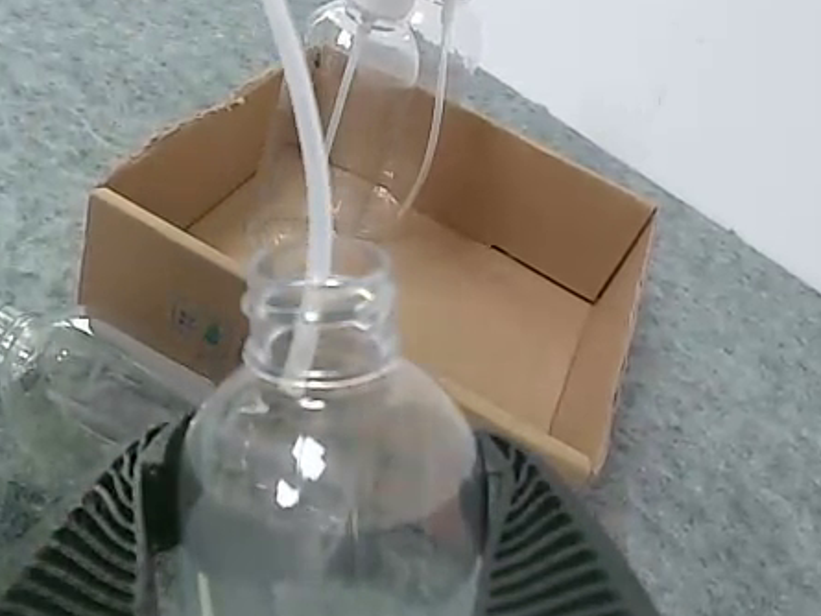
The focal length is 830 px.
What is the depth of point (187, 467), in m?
0.123
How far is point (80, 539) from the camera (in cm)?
10.4
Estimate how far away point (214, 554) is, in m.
0.119
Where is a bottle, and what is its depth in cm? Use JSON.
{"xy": [333, 485], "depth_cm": 11.6}
